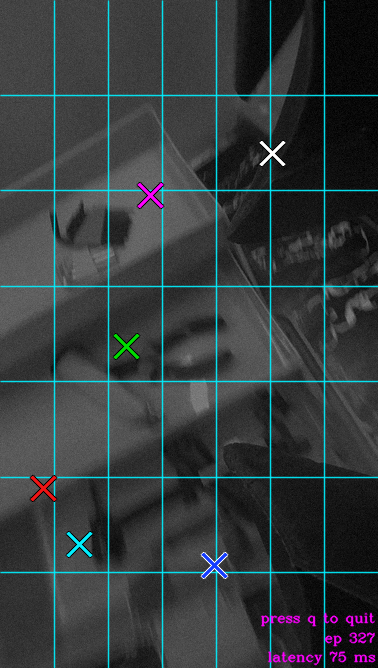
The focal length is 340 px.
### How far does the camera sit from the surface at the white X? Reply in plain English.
Looking through the camera, the surface at the white X is about 3.6 in away.

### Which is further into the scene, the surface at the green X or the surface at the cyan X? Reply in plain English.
Of the pair the surface at the green X and the surface at the cyan X, the one farther out is the surface at the cyan X.

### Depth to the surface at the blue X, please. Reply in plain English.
The surface at the blue X has a depth from the camera of 14.4 in.

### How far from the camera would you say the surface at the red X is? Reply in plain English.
The camera sees the surface at the red X at a depth of 12.8 in.

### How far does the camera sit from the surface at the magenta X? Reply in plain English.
From the lens, the surface at the magenta X is about 14.2 in away.

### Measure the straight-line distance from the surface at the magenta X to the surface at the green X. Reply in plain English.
The surface at the magenta X and the surface at the green X sit about 6.4 in from each other.

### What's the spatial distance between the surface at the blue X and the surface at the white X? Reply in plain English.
A string stretched from the surface at the blue X to the surface at the white X would measure 15.8 in.

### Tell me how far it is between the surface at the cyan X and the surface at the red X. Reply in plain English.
Straight-line distance, the surface at the cyan X to the surface at the red X: 6.4 in.

